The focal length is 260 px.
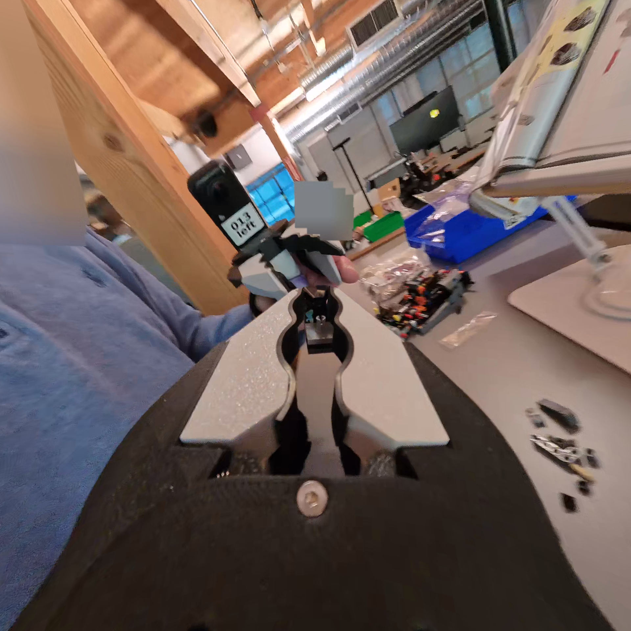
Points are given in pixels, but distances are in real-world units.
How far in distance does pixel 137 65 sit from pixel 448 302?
4.282 m

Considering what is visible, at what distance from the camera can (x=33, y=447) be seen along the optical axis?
0.174 metres

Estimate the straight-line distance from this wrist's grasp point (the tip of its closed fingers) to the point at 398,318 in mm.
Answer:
328

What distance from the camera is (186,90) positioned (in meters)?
3.766

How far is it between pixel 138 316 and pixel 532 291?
523 mm

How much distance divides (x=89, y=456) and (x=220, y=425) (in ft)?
0.661

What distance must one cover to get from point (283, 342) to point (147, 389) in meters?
0.218

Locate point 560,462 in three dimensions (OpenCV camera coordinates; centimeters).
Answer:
(20.0, 12.0, 21.6)

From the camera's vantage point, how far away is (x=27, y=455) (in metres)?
0.171

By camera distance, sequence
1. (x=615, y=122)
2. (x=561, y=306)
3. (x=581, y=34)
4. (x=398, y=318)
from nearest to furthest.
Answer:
(x=615, y=122), (x=581, y=34), (x=561, y=306), (x=398, y=318)

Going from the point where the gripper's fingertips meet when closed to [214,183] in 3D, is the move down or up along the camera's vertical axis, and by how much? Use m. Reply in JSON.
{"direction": "up", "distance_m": 0.110}

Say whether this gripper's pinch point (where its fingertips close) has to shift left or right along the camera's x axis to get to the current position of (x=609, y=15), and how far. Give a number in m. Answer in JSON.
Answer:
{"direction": "right", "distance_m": 0.260}

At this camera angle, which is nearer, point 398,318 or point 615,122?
point 615,122

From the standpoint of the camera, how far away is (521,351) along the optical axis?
1.049 feet

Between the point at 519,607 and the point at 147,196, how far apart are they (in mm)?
903

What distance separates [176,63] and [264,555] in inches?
187.29

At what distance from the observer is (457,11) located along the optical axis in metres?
4.281

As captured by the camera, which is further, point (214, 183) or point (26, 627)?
point (214, 183)

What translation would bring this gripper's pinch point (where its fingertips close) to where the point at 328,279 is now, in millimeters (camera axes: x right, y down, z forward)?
(11, -19, 96)

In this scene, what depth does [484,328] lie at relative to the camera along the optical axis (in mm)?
382

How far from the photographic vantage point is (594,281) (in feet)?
1.129

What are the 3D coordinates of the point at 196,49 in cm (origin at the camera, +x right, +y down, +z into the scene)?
(-143.8, -321.6, 320.4)

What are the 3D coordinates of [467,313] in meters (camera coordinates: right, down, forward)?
(0.246, -0.003, 0.429)

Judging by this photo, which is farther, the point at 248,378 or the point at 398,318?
the point at 398,318

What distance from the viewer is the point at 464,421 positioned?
0.222 feet

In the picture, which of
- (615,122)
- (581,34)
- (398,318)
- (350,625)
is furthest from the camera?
(398,318)

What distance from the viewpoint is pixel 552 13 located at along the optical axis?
28.0 centimetres
